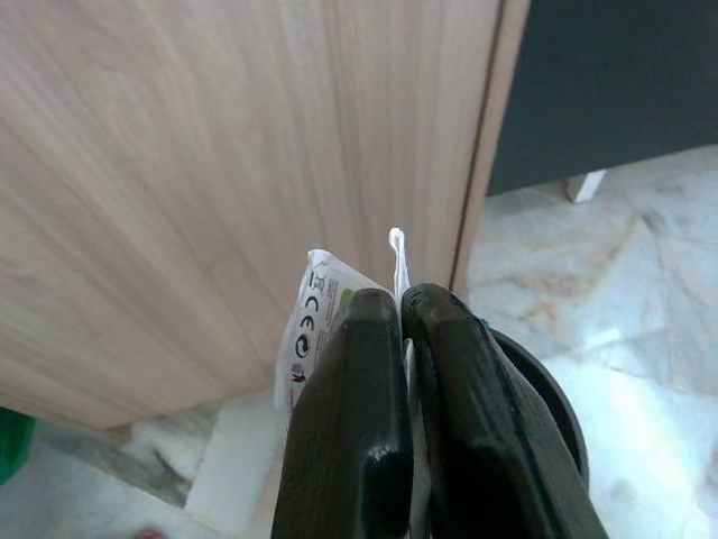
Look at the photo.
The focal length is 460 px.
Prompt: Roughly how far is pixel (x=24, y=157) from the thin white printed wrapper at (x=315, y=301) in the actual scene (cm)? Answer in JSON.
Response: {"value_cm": 24.7}

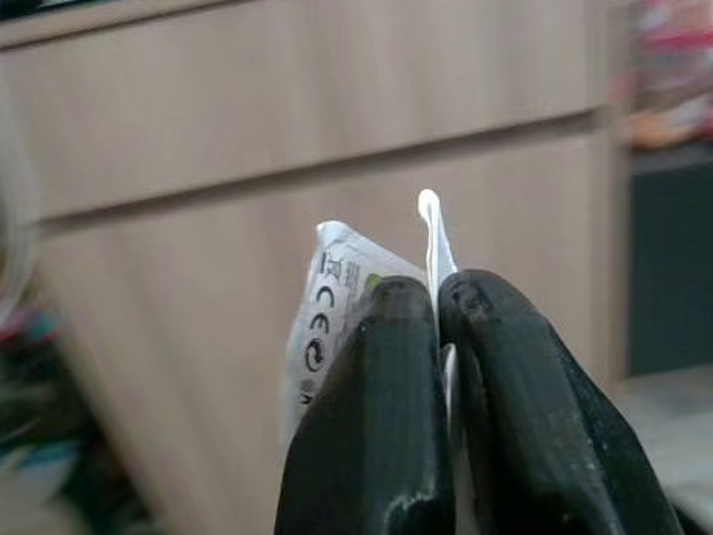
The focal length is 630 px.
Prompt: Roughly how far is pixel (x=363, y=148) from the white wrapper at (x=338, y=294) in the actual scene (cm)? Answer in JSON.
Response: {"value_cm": 46.1}

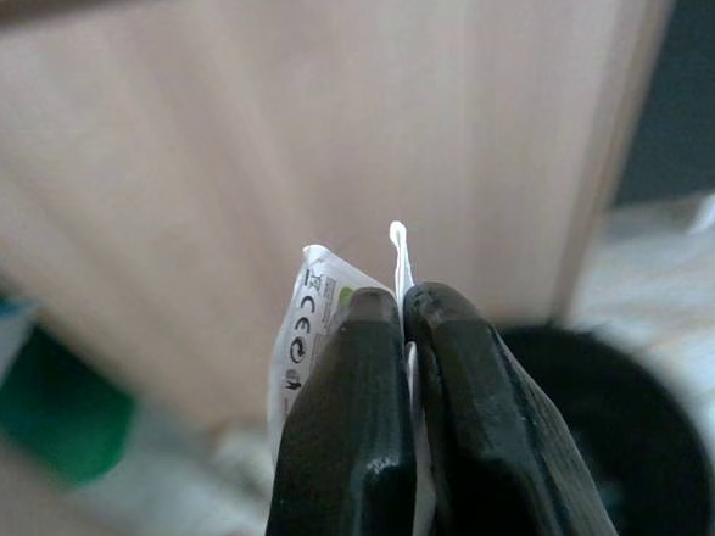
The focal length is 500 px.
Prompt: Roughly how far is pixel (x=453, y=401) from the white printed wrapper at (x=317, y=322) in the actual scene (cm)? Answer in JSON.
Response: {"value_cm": 5.8}

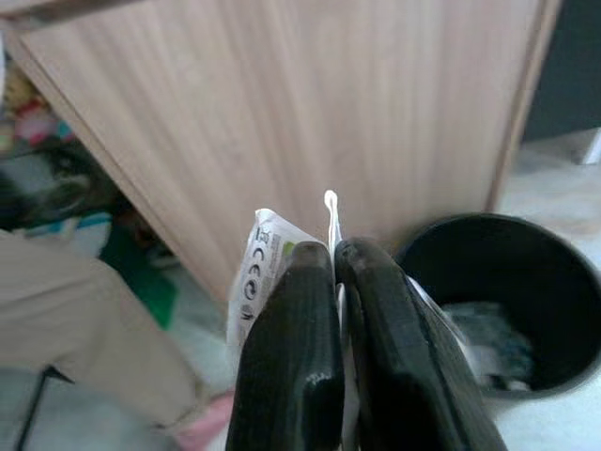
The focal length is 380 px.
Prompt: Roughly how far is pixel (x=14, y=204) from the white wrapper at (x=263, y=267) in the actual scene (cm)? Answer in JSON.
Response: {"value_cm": 99.9}

